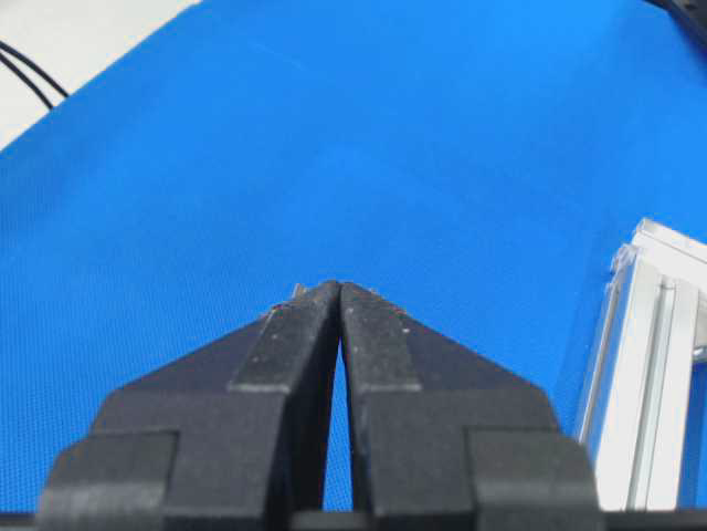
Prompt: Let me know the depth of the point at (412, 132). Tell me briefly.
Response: Roughly 36.1 cm from the viewpoint.

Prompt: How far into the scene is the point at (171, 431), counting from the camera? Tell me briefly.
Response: It's 7.2 cm away.

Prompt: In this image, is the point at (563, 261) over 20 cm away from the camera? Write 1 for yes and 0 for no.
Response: 1

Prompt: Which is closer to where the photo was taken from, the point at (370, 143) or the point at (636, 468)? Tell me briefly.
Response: I'd say the point at (636, 468).

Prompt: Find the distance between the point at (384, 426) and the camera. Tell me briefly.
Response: Somewhere near 7.4 cm.

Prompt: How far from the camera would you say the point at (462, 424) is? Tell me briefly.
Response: It's roughly 7.4 cm from the lens.

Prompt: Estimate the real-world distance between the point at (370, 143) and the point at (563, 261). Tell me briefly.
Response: Close to 10.9 cm.

